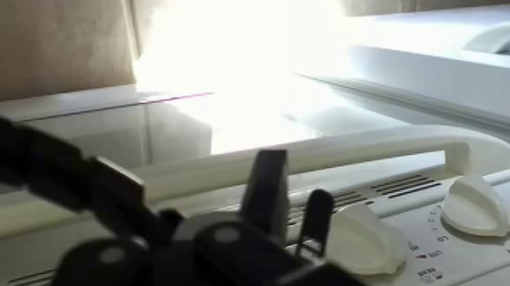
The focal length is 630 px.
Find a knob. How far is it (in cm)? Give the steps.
Pixel: (474, 213)
Opposite edges: (451, 187), (499, 235)
Span in pixels = √((499 − 451)² + (235 − 187)²) = 68 px
True span ≈ 4.7 cm
Distance = focal length × true span / span in pixels = 630 × 4.7 / 68 = 43.5 cm
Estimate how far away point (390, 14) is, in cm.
139.2
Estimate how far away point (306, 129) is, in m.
1.028
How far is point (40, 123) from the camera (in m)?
0.906
